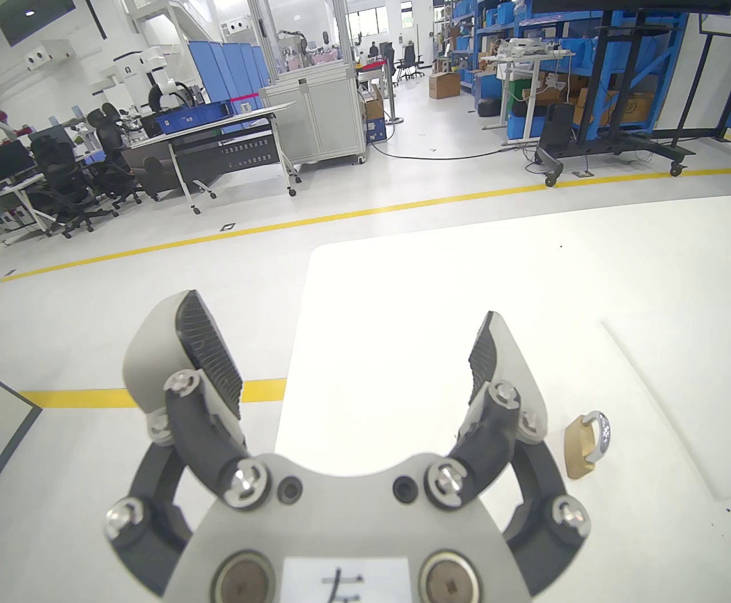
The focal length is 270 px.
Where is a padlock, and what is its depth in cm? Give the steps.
Position in the image: (582, 451)
Endpoints: (587, 414), (587, 473)
Size in the image = 473 - 414 = 59 px
Real size ≈ 4.6 cm
Depth = focal length × real size / size in the image = 270 × 4.6 / 59 = 21.1 cm
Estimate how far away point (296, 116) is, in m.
2.641
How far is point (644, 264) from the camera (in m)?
0.358
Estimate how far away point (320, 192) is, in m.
2.501
